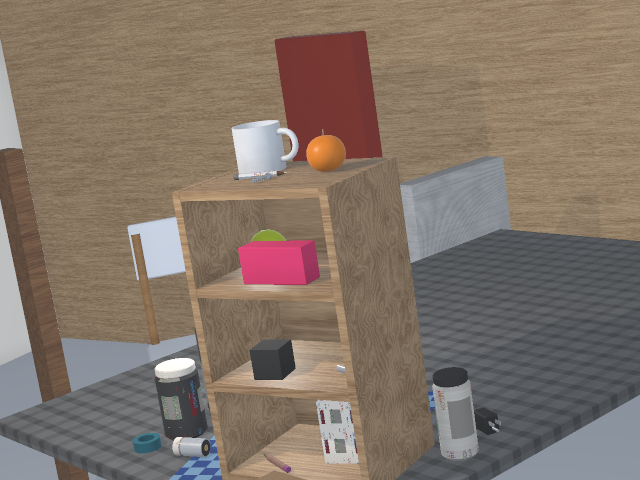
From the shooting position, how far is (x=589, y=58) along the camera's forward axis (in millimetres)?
4084

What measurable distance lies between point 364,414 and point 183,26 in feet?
10.93

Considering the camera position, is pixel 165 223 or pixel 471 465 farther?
pixel 165 223

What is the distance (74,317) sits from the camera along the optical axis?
228.45 inches

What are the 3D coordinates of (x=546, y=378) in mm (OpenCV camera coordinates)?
(430, 263, 2343)

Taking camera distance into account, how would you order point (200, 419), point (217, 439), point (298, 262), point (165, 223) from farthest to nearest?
point (165, 223) > point (200, 419) > point (217, 439) > point (298, 262)

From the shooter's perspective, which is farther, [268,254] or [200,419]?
[200,419]

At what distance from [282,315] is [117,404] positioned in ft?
1.77

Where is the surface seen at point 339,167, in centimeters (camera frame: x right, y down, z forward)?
(3.1, -11.7, 198.3)

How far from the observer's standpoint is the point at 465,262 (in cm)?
326.6

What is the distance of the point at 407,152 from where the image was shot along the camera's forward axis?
456.4 centimetres

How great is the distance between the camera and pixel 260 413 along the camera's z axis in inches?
85.07

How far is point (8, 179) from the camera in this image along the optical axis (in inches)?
135.62

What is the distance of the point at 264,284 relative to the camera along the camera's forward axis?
197.5 centimetres

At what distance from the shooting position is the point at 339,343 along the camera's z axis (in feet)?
7.07

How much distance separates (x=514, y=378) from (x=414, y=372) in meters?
0.39

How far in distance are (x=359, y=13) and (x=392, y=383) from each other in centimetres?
274.5
